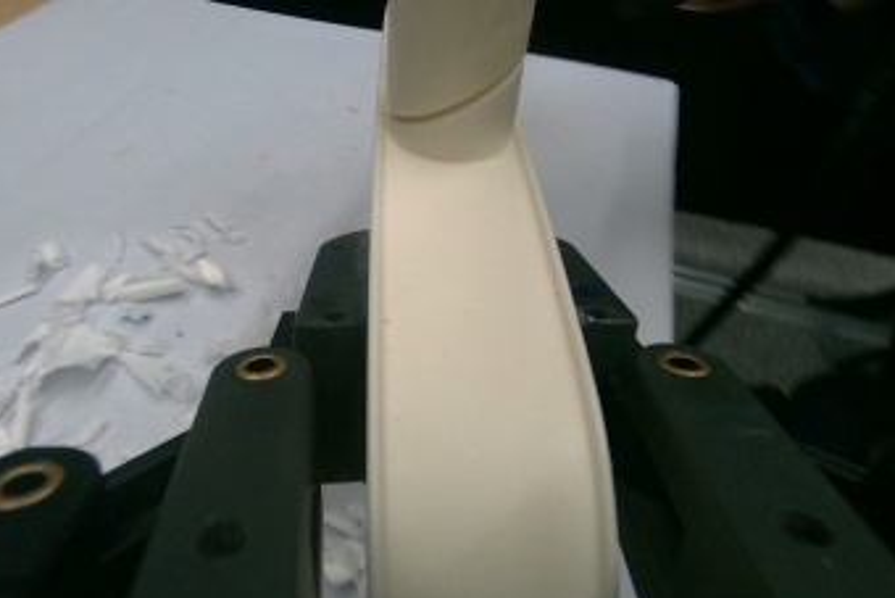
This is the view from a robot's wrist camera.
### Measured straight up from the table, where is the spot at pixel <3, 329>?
Its height is 0.0cm.

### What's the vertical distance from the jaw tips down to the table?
The drop is 11.4cm.

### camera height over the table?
It's 18.9cm up.

